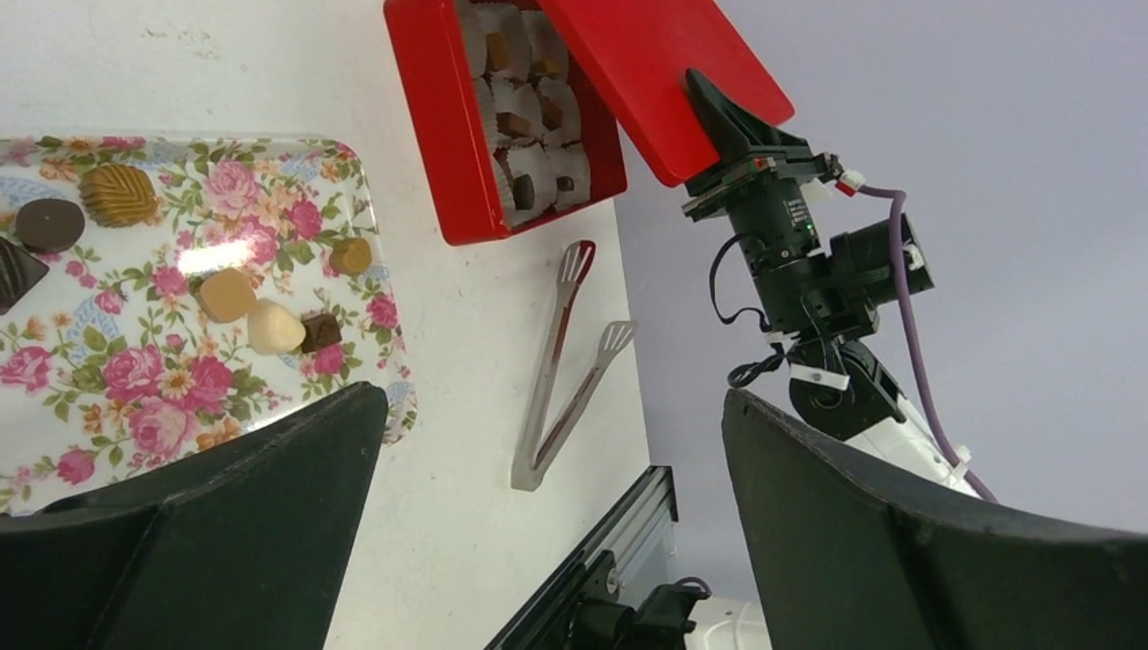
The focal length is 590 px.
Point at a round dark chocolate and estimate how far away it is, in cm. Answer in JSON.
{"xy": [49, 217], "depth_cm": 25.6}
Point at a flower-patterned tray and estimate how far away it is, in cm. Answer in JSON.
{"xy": [137, 382], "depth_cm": 29.4}
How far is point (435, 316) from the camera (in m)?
0.486
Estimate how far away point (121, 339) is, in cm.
28.9
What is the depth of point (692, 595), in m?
0.598
